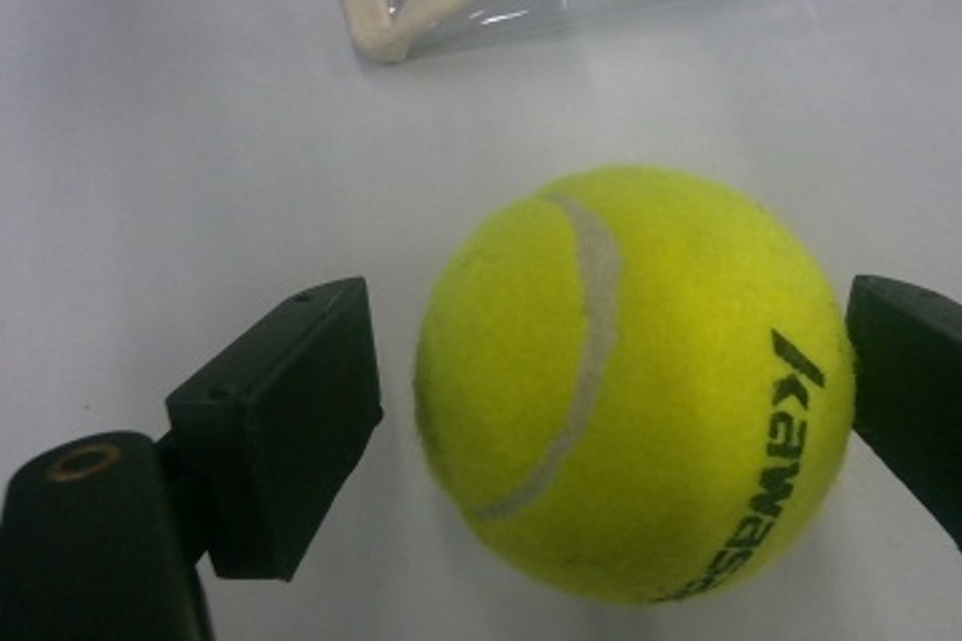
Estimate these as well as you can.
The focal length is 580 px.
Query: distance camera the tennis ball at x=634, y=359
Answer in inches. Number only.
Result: 2.6
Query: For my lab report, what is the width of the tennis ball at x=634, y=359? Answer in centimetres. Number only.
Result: 5.9
